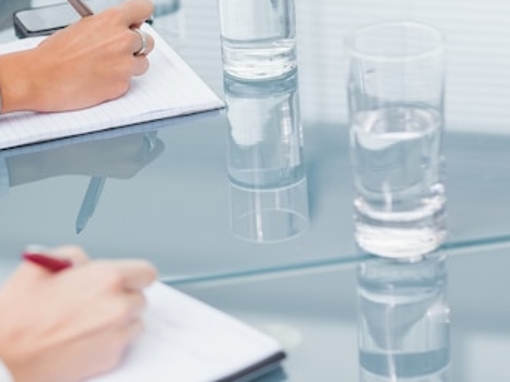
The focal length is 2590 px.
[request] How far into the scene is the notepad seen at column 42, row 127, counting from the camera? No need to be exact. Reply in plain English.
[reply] Its depth is about 1.7 m.
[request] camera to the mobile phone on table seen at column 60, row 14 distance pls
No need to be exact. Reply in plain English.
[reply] Roughly 1.9 m from the viewpoint.
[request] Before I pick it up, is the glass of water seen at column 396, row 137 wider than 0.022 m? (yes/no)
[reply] yes
